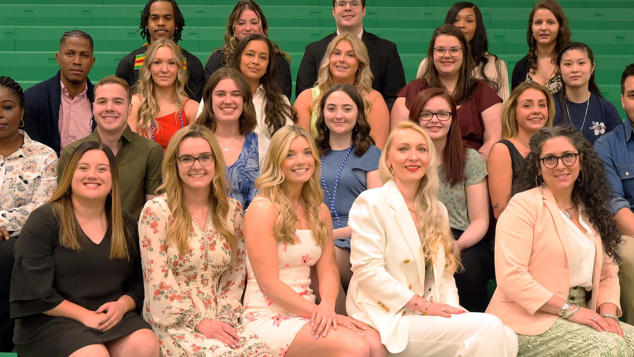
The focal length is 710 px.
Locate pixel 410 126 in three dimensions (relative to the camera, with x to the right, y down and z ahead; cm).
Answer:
(34, -19, 260)

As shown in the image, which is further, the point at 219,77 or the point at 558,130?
the point at 219,77

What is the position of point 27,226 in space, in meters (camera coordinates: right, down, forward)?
(-0.97, 0.16, 2.42)

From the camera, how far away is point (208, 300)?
2.51 meters

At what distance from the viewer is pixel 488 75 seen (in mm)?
3831

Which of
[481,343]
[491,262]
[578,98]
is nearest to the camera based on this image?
[481,343]

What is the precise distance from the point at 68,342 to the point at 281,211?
81cm

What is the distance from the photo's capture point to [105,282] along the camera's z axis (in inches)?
97.1

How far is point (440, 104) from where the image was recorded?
298 centimetres

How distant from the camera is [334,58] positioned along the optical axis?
11.4 ft

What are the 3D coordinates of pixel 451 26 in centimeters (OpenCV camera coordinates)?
(65, -73, 342)

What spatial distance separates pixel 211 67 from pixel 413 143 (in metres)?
1.70

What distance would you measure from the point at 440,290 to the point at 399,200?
1.18 feet

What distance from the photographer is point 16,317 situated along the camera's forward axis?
239 centimetres

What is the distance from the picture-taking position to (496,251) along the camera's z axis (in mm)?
2533

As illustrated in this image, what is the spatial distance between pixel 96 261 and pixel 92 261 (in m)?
0.01

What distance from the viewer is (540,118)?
123 inches

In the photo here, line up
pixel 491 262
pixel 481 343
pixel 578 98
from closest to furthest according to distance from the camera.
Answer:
pixel 481 343 → pixel 491 262 → pixel 578 98

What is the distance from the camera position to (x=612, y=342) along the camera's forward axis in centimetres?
237

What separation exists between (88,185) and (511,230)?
4.87 feet

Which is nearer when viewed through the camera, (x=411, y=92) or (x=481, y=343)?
(x=481, y=343)

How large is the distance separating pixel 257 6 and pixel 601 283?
7.83 ft

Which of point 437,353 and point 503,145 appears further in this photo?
point 503,145
